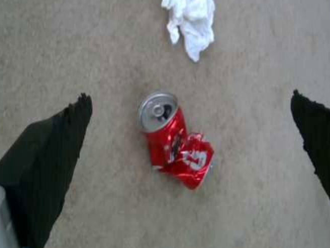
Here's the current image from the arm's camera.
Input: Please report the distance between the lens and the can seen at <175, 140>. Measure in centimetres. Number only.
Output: 30.8
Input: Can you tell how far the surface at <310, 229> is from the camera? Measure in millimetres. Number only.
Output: 610
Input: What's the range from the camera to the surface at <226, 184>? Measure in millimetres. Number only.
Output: 434
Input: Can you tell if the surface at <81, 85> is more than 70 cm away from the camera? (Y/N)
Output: N
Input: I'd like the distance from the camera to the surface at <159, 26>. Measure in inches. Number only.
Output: 14.9
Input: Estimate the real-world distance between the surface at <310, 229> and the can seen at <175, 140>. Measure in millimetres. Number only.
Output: 496
